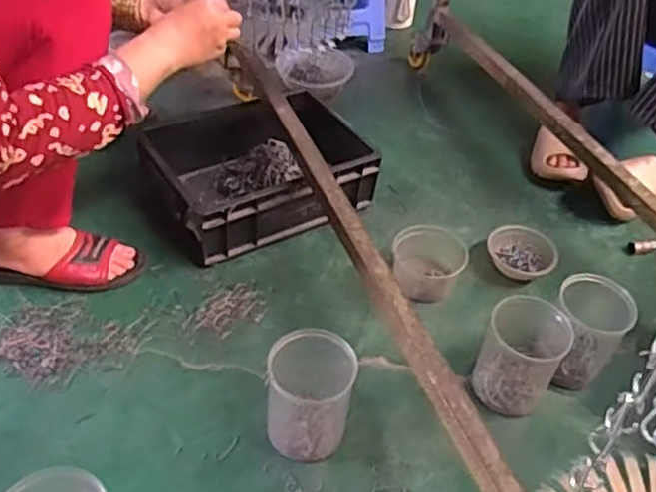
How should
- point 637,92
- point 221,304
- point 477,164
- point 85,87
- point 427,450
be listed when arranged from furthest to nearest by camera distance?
point 477,164 > point 637,92 > point 221,304 > point 427,450 > point 85,87

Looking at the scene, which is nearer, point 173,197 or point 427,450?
point 427,450

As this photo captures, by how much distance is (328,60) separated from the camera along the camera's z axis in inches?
56.62

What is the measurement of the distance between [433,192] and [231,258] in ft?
1.270

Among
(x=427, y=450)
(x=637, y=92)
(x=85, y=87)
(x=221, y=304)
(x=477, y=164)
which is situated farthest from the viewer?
(x=477, y=164)

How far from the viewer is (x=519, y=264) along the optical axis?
1.082 m

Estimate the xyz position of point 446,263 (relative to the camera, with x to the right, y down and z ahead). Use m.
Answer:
(0.191, 0.028, 1.061)

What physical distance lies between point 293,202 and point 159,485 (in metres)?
0.454

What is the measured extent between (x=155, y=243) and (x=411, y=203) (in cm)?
44.4

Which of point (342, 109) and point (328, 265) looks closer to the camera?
point (328, 265)

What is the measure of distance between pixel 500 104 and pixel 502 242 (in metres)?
0.452

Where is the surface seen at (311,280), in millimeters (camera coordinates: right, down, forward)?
(-26, 54, 1047)

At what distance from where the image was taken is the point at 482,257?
3.625ft

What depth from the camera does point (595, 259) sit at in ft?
3.744

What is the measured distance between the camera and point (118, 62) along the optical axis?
778mm

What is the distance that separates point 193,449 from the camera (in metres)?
0.824

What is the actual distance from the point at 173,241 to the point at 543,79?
37.22 inches

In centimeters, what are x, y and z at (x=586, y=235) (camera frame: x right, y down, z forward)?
(46.5, -1.9, 116.9)

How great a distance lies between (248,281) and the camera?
103.2cm

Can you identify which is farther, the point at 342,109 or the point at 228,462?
the point at 342,109

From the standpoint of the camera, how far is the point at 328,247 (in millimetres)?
1100

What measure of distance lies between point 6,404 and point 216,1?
0.568m

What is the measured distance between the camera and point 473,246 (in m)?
1.115
